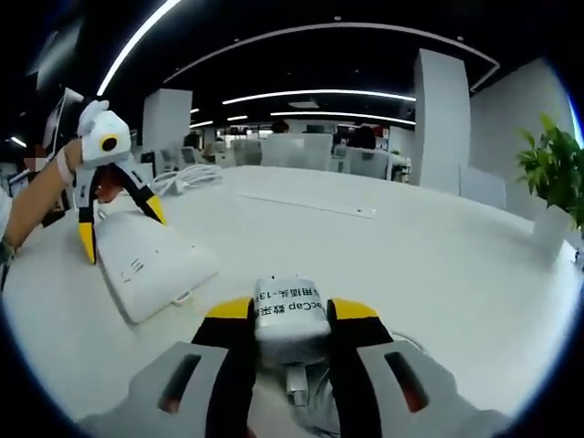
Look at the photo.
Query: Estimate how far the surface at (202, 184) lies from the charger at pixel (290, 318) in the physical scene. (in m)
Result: It comes to 0.524m.
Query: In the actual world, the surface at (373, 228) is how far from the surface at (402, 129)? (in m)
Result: About 5.411m, straight-line.
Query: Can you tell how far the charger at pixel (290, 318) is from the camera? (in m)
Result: The camera is 0.082m from the charger at pixel (290, 318).
